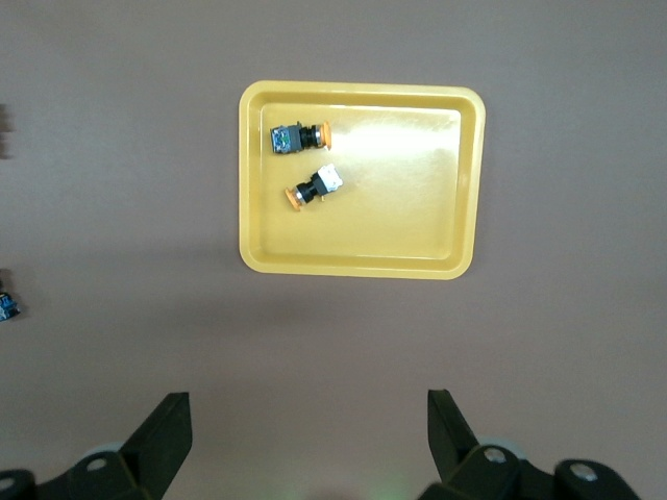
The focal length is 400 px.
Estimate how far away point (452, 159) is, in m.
0.573
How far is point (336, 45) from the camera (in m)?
0.551
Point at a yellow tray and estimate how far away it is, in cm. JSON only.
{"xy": [405, 208], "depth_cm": 58.7}
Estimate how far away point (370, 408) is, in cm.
64.3
